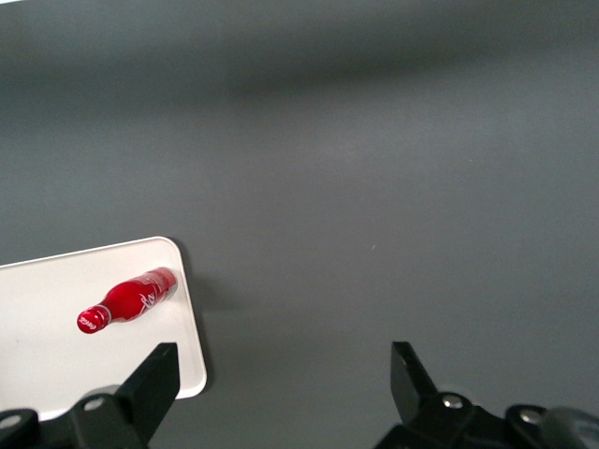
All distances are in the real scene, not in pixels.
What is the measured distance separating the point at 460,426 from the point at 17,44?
75.4 cm

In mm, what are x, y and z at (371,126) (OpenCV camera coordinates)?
(103, -151, 553)

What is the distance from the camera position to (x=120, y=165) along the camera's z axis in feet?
1.86

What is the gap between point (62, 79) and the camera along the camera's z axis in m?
0.56

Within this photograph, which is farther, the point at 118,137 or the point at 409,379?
the point at 118,137

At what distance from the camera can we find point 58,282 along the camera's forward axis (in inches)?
22.78

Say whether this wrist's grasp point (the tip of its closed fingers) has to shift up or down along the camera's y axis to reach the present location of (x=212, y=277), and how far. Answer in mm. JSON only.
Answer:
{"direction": "down", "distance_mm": 30}

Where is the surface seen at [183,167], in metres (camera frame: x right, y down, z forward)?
(-0.188, -0.090, 0.565)

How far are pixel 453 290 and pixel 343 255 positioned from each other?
180 mm

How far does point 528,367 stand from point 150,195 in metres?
0.66

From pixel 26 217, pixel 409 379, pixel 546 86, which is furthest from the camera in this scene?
pixel 26 217

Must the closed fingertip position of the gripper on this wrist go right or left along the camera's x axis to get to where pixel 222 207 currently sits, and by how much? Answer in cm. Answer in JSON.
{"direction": "left", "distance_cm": 11.8}

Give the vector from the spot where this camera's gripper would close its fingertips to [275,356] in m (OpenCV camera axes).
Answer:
(-0.035, 0.158, 0.423)

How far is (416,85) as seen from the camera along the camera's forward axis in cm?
54.7

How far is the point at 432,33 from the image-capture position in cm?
54.2

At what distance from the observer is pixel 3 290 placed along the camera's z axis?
0.58m

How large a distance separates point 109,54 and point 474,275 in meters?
0.67

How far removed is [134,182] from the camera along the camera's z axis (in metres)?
0.57

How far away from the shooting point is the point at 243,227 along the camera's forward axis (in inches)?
22.37

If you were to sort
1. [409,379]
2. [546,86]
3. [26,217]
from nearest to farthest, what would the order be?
[409,379] → [546,86] → [26,217]

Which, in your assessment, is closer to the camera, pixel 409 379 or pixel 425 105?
pixel 409 379

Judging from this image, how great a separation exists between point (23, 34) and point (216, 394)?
64.5 centimetres

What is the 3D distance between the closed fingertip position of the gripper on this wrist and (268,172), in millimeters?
431

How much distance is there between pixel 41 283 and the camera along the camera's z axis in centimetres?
57.9

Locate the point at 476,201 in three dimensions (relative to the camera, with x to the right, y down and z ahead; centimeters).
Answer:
(26.8, -3.6, 55.5)

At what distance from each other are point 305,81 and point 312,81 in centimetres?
1.0

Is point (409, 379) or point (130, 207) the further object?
point (130, 207)
